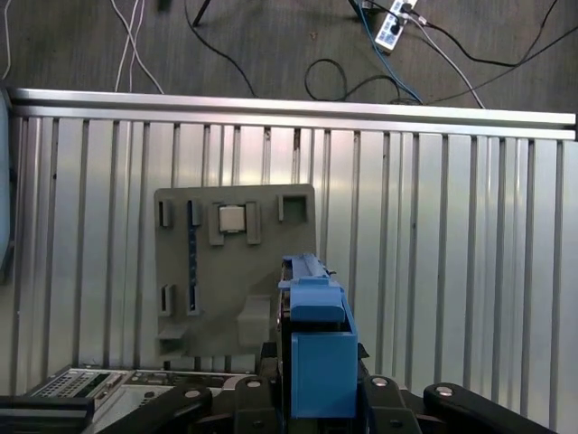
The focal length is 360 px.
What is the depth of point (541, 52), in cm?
136.7
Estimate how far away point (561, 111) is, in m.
1.363
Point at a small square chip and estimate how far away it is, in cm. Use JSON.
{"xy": [232, 219], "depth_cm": 45.4}
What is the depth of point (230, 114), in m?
0.481
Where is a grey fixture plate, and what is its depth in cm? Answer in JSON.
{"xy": [236, 262], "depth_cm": 46.2}
